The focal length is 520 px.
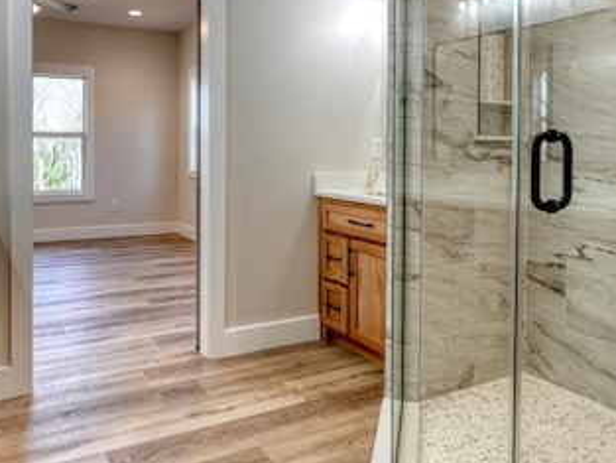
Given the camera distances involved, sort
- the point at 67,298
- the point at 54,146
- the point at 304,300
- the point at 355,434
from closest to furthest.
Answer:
the point at 355,434
the point at 304,300
the point at 67,298
the point at 54,146

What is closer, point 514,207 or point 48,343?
point 514,207

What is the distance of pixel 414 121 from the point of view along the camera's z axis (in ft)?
5.82

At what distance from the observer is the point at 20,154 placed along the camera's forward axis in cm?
222

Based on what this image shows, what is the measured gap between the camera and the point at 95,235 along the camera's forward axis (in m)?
6.13

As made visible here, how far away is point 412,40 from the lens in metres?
1.75

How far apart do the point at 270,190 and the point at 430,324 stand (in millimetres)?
1201

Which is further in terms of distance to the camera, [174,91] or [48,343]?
[174,91]

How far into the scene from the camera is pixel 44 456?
6.42 ft

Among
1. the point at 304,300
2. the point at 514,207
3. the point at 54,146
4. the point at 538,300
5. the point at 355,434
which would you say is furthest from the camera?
the point at 54,146

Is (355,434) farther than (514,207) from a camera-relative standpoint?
Yes

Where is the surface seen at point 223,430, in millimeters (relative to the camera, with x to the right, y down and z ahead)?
(-346, 765, 2171)

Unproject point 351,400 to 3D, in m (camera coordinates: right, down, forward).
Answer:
(0.18, 0.73, 2.48)

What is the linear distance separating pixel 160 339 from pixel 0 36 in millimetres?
1810

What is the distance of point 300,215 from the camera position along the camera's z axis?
3.06 meters

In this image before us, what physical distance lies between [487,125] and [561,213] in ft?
1.97

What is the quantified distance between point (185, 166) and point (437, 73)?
4987 mm

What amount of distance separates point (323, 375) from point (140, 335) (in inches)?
44.4

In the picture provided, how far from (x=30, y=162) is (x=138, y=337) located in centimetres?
125

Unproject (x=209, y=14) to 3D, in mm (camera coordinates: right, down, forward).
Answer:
(-519, -1134, 2564)

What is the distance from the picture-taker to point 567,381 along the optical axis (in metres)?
2.55

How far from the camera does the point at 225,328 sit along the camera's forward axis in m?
2.87

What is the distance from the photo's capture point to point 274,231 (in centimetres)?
298
